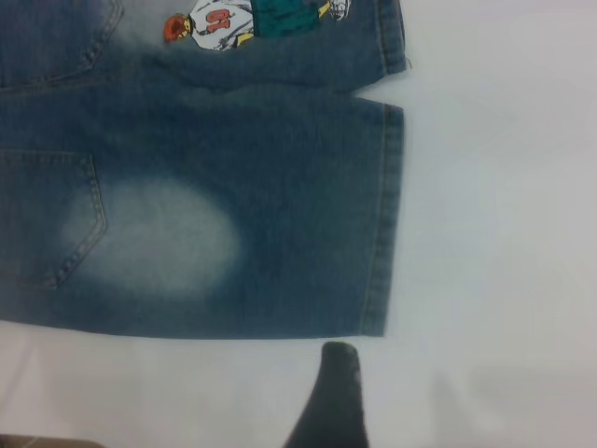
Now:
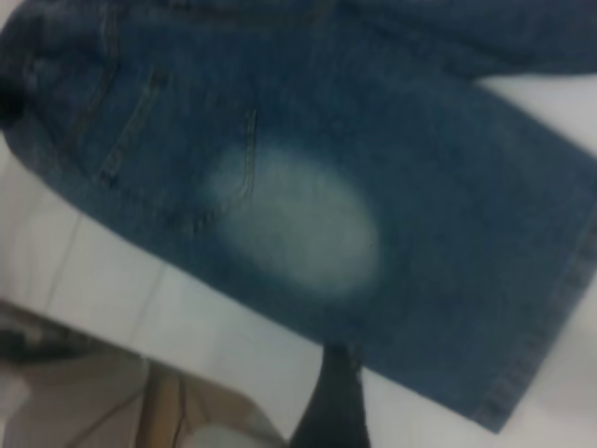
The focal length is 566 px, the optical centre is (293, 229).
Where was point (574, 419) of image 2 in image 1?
[381, 361]
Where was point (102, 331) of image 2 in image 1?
out of view
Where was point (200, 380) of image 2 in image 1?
[42, 434]
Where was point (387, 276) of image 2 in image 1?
[211, 281]
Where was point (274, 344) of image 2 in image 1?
[115, 375]
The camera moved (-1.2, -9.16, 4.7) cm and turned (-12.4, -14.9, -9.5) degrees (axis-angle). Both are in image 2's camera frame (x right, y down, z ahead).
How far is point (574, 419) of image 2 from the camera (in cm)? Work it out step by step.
Same point in image 1: (381, 361)
Lens distortion: small
Corrected for the turn = (381, 361) rotated by (12.4, 14.9, 9.5) degrees = (522, 267)
Disparity in y = 267 − 419 = -152 px
Pixels from centre = 267 − 229 = 38 px
Depth = (focal length × move down − pixels from centre × move ahead) / disparity = (566 × (-9.16) − 38 × 4.7) / (-152) = (-5184.56 − 178.6) / (-152) = -5363.16 / (-152) = 35.3 cm
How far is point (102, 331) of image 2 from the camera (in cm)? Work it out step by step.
Same point in image 1: out of view, so can't triangulate
Depth ≈ 52.0 cm
